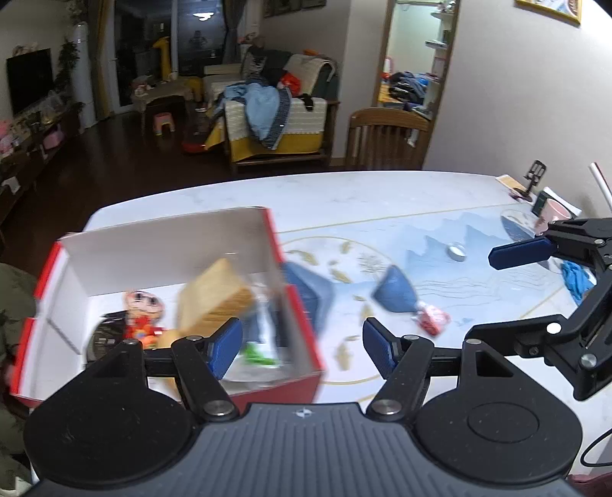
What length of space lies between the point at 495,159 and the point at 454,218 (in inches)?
24.37

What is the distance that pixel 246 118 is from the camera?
1.68 m

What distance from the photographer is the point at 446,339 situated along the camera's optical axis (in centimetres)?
34.1

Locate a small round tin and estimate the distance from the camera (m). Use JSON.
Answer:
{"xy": [457, 251], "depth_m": 0.462}

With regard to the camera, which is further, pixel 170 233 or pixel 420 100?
pixel 420 100

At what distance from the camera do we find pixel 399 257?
45.3cm

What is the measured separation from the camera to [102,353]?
0.23 metres

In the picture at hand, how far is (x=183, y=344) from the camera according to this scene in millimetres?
93

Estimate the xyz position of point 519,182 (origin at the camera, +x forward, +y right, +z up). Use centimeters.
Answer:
(81.9, 80.0, 26.9)

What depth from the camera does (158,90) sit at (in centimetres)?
267.9

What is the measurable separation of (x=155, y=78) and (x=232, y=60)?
1296 millimetres

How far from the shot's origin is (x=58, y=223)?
4.992ft

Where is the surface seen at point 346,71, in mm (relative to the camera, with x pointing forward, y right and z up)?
(1782, 314, 1350)

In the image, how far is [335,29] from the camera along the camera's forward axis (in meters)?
1.68

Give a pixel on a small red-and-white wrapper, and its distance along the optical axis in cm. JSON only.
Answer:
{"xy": [432, 319], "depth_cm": 33.6}

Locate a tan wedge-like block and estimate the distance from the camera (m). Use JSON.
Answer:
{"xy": [214, 294], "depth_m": 0.279}

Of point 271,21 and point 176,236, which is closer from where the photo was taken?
point 176,236

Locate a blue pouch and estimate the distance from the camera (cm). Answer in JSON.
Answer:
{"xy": [396, 293], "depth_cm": 39.7}

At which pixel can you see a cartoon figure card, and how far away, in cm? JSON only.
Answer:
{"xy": [144, 306], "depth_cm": 30.4}

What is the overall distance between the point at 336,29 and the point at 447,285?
2164mm

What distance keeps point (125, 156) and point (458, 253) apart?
2877 millimetres

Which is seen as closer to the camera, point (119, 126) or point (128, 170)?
point (128, 170)
